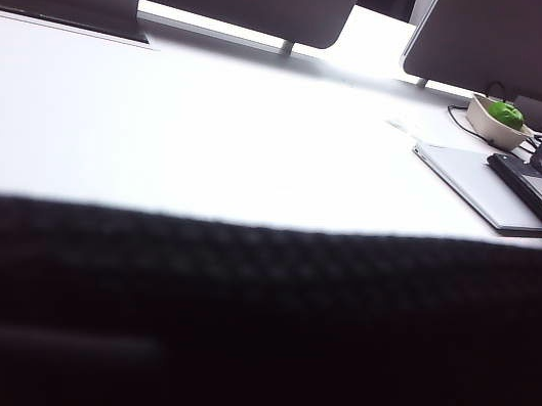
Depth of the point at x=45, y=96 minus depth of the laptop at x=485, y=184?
-0.276 metres.

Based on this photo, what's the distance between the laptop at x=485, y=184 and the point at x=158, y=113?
0.531 metres.

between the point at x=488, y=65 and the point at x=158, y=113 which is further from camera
The point at x=488, y=65.

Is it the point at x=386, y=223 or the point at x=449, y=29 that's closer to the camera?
The point at x=386, y=223.

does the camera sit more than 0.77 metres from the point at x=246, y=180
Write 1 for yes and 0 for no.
0

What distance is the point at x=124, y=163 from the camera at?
0.447 metres.

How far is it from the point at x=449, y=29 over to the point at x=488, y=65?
0.165 metres.

